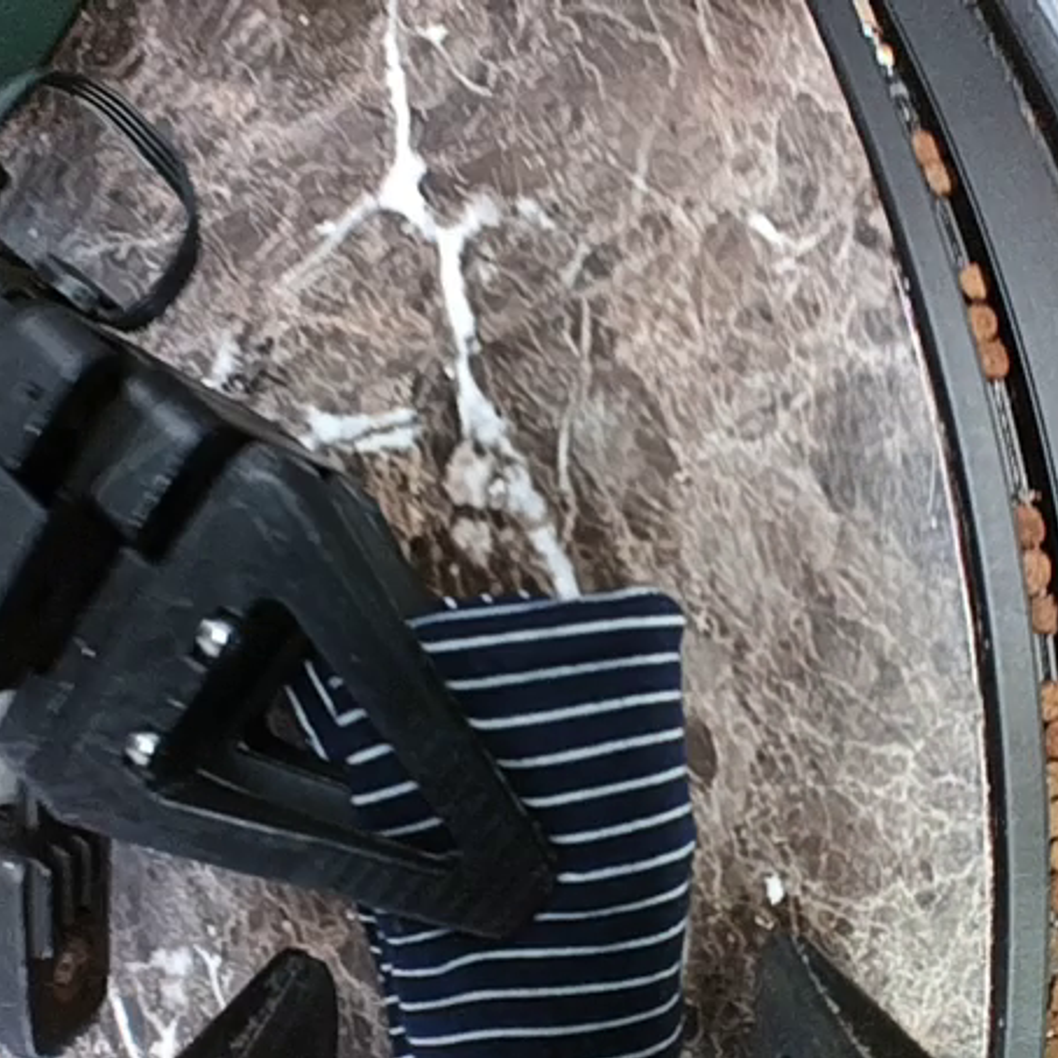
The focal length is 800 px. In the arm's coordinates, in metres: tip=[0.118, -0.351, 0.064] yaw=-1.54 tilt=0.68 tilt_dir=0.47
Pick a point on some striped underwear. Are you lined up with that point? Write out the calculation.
Striped underwear: pixel (555, 1019)
Where the gripper would land if lowered vertically: (599, 936)
Error right in the image ~ -0.007 m
Error up in the image ~ -0.015 m
Image right, in the arm's axes = (cos(yaw), sin(yaw)) = (cos(-1.54), sin(-1.54)) = (0.031, -1.000)
Image up, in the arm's axes = (-sin(yaw), cos(yaw)) = (1.000, 0.031)
Move = error right * image right + error up * image up = -0.007 * (0.031, -1.000) + (-0.015) * (1.000, 0.031) = (-0.015, 0.007) m
Target = tip + move = (0.118, -0.351) + (-0.015, 0.007) = (0.103, -0.344) m
Distance to move = sqrt((-0.015)**2 + 0.007**2) = 0.017 m
Lined up (within 0.02 m)? 0.017 < 0.02, so yes
